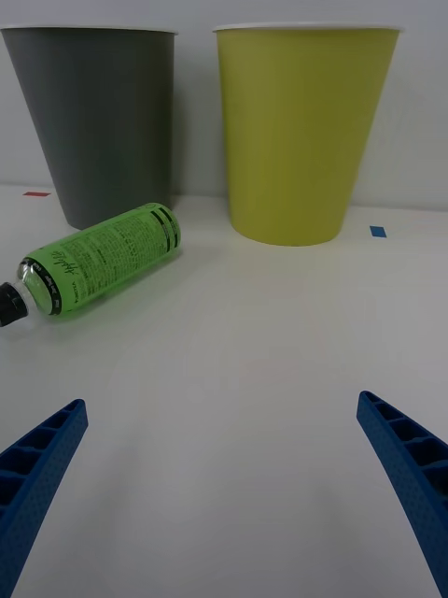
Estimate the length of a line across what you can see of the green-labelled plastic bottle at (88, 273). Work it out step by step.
Actual size: about 6.2 cm
Edges: (72, 235), (99, 298)
Apparent size = sqrt((99 - 72)^2 + (298 - 235)^2) = 69 px
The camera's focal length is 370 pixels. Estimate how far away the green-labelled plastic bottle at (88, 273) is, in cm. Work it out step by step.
Depth = focal length * actual size / apparent size = 370 * 6.2 / 69 = 33.2 cm
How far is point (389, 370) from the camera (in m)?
0.289
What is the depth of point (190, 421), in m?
0.247
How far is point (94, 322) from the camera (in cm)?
33.5
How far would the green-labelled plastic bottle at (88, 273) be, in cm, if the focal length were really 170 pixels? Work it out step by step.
Depth = focal length * actual size / apparent size = 170 * 6.2 / 69 = 15.3 cm
